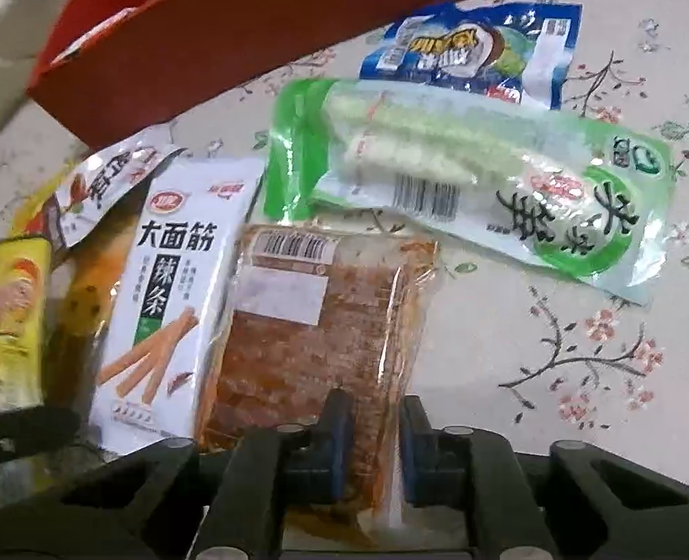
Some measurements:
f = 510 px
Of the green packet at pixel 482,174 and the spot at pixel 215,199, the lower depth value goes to the green packet at pixel 482,174.
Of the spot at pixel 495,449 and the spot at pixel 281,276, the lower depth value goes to the spot at pixel 495,449.
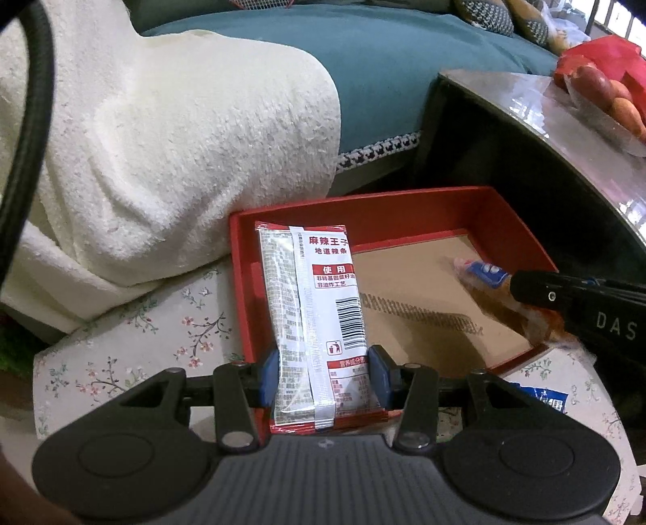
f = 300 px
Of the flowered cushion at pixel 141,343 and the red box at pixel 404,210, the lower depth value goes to the flowered cushion.
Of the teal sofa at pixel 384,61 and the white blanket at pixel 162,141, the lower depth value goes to the white blanket.
